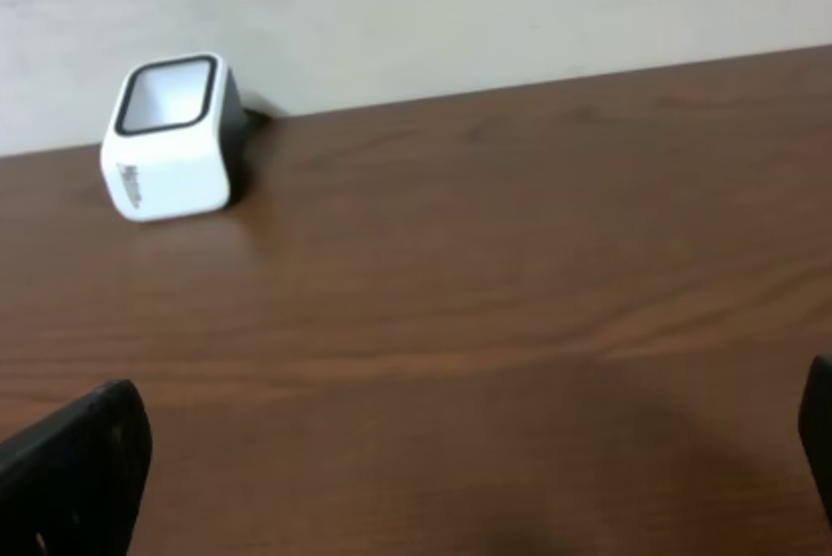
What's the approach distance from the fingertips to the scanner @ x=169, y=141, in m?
0.364

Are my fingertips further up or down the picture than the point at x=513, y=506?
up

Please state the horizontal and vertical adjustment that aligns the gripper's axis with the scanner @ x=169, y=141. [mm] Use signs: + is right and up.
-210, -89

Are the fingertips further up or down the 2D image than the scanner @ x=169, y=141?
down

